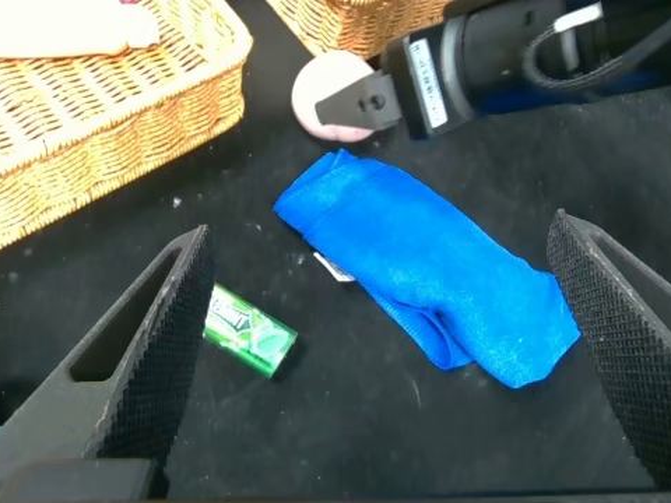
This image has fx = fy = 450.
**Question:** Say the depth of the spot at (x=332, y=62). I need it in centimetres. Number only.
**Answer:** 33.3

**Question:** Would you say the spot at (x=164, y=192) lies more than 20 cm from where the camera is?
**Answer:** Yes

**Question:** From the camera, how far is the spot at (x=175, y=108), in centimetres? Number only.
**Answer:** 28.2

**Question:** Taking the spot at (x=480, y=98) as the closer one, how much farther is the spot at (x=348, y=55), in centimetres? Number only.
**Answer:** 11.5

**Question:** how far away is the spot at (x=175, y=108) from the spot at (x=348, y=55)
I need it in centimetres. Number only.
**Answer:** 13.5

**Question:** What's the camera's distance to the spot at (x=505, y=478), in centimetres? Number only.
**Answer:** 27.7

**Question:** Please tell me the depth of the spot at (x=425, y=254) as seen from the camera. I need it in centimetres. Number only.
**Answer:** 27.4

